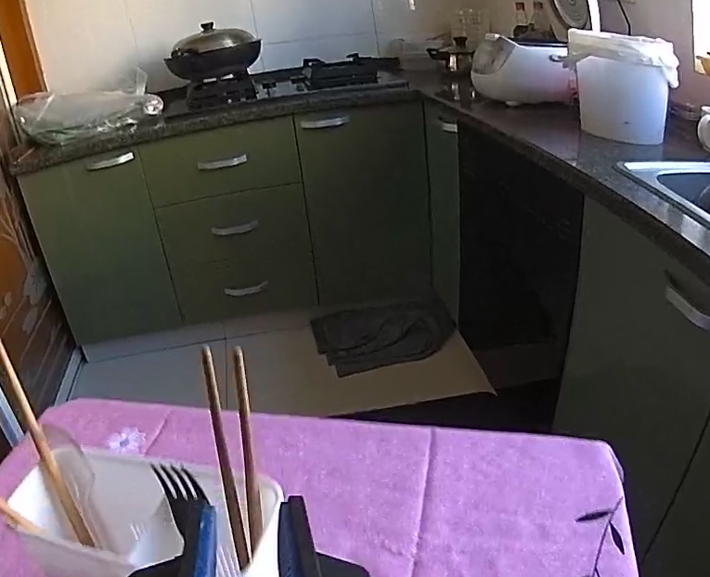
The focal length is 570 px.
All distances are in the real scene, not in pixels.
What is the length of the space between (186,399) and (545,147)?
127.7 centimetres

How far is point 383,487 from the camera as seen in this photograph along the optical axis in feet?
1.475

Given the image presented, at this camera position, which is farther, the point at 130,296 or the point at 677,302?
the point at 130,296

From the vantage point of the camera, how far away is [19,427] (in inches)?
51.35

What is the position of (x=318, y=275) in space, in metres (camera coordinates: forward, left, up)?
(1.929, 0.121, 0.045)

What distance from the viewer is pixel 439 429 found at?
507mm

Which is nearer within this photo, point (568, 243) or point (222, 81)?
point (568, 243)

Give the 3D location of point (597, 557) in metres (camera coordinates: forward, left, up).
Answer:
(0.372, -0.193, -0.190)

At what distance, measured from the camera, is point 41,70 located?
1.862m

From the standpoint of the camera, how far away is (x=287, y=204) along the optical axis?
5.863 ft

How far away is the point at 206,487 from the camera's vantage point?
0.267 metres

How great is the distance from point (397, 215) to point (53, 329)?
47.86 inches

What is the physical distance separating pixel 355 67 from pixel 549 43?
778 millimetres

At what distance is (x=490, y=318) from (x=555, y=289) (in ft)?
1.374

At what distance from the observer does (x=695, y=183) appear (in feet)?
2.891

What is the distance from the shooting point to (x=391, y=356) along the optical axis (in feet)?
6.042

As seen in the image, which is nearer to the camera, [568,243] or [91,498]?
[91,498]

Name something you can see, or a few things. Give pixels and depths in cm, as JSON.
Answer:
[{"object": "black fork", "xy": [179, 486], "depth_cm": 27.3}, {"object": "white divided utensil holder", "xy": [77, 570], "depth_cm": 23.6}, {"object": "pink flowered tablecloth", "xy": [430, 514], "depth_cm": 42.2}, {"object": "wok", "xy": [216, 50], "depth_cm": 166.4}]
